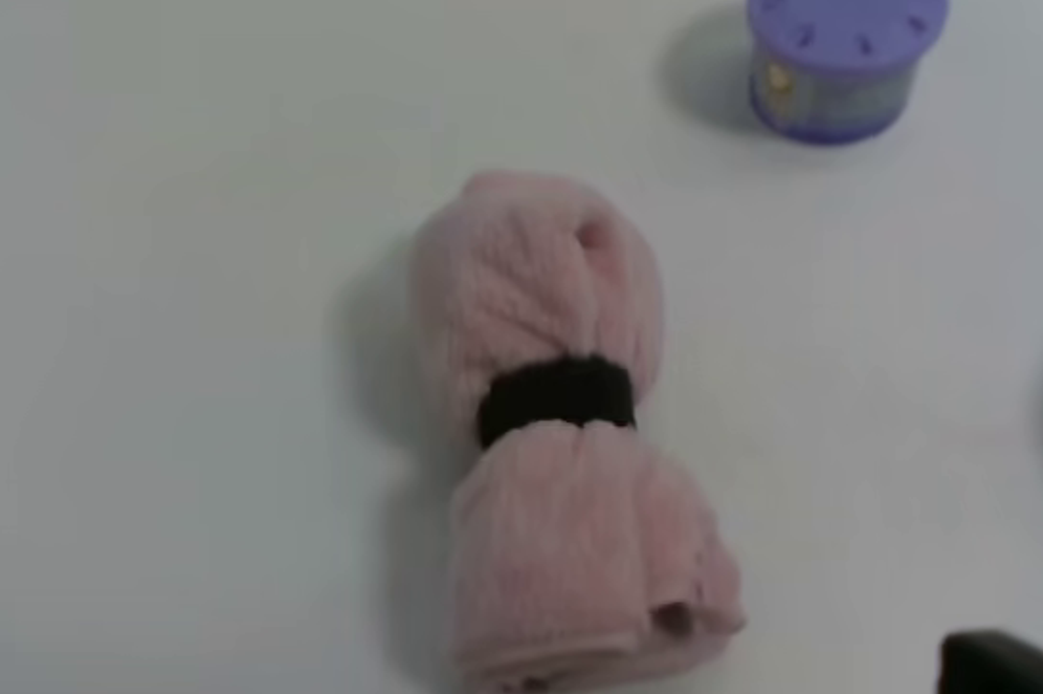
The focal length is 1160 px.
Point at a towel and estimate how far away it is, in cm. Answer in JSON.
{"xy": [590, 568], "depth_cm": 32.7}
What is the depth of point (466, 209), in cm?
38.7
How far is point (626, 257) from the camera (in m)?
0.390
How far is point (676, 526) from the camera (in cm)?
33.9
